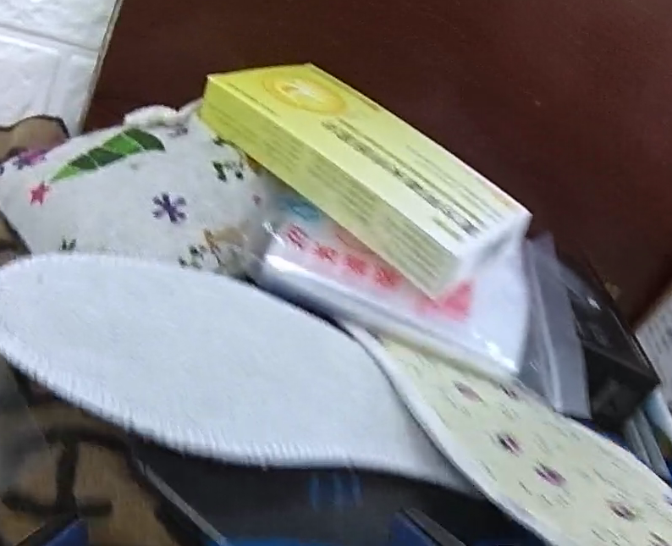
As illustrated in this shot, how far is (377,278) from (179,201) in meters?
0.072

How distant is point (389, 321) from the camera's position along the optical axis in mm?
209

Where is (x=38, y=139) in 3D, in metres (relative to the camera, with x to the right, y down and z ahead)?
(-0.132, -0.065, 0.262)

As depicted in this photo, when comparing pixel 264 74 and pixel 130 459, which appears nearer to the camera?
pixel 130 459

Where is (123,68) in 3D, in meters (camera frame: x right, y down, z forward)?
(-0.103, -0.106, 0.296)

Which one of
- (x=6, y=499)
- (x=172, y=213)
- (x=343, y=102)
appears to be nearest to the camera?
(x=6, y=499)

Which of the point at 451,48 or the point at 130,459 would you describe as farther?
the point at 451,48

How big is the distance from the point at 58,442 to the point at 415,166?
0.155 m

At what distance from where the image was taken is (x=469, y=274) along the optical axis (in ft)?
0.716

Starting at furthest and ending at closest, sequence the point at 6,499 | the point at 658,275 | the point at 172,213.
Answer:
the point at 658,275
the point at 172,213
the point at 6,499

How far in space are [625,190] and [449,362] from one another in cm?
20.4

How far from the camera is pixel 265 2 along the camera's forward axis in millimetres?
282

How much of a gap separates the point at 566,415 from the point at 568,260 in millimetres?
168

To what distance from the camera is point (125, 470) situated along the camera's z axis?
0.170 m

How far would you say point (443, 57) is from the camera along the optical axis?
0.988ft

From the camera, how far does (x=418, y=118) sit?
320mm

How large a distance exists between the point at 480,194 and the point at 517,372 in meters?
0.068

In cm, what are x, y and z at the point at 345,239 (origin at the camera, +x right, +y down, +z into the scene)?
(0.4, -1.1, 22.0)

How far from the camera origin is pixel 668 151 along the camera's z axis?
0.330 m

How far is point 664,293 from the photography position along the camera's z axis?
0.374 m

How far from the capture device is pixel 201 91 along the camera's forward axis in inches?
12.02

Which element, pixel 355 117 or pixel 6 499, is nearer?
pixel 6 499

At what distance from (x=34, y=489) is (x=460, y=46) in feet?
0.882
